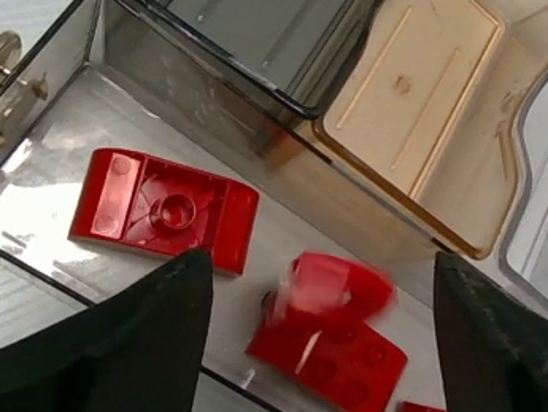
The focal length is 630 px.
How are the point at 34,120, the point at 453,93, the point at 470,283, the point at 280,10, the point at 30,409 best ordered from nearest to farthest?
the point at 30,409
the point at 470,283
the point at 34,120
the point at 280,10
the point at 453,93

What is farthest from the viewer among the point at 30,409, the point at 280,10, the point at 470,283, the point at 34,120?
the point at 280,10

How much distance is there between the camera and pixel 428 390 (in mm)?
270

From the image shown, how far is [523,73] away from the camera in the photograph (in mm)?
271

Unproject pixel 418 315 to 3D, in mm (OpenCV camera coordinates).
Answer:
(65, 49, 275)

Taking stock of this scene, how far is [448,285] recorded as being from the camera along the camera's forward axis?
12.1cm

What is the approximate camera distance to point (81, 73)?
24.0 centimetres

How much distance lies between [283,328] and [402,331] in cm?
6.5

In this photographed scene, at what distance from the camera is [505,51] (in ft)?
1.02

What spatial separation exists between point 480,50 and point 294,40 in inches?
4.15

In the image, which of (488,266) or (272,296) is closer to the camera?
(488,266)

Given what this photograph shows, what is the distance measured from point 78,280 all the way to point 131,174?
0.04 m

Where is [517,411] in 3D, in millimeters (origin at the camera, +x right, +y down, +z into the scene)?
(30, 25, 74)

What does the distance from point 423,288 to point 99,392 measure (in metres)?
0.21

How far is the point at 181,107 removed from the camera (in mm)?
236

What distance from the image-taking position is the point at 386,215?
8.52 inches

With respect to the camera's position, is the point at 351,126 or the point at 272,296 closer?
the point at 272,296

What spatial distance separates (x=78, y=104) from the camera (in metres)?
0.24

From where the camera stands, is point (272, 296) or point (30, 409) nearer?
point (30, 409)

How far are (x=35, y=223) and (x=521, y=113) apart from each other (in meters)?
0.19

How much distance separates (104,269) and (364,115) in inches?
5.10

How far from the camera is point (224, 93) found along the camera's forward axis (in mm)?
202

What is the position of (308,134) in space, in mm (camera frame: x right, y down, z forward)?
(11, -23, 199)
